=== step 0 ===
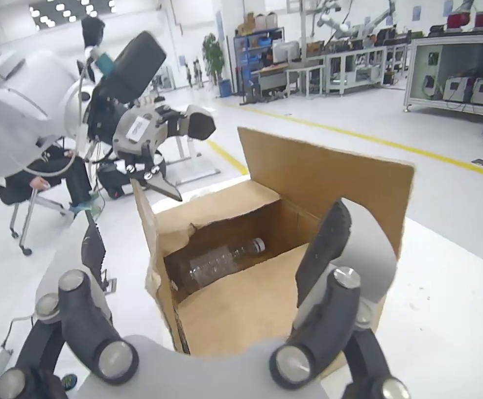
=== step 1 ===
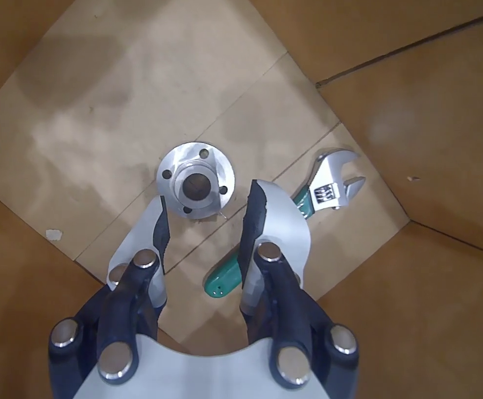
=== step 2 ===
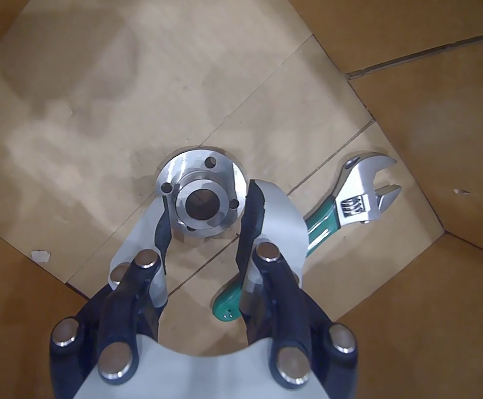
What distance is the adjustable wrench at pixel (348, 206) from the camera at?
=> 0.16 meters
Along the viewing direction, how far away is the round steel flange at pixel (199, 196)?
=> 0.14 meters
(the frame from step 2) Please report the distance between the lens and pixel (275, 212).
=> 0.11 meters
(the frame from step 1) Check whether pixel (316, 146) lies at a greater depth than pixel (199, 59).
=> yes
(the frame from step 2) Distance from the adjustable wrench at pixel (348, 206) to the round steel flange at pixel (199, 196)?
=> 0.10 meters
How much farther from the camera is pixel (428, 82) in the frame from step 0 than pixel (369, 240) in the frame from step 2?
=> 2.89 meters
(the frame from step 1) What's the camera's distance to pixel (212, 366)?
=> 0.06 meters
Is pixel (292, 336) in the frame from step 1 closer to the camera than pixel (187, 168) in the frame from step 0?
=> yes
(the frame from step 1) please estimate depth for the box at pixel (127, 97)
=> 0.15 meters
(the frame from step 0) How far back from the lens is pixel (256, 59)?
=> 5.62 meters
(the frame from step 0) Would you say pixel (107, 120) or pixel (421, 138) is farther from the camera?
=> pixel (421, 138)
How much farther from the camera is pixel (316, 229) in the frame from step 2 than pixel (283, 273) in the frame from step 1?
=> 0.08 meters
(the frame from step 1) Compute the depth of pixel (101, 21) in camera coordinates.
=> 0.14 meters
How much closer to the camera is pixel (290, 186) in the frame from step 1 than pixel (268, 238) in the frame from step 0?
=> 0.32 meters
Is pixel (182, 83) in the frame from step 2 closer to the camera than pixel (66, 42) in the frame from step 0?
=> yes
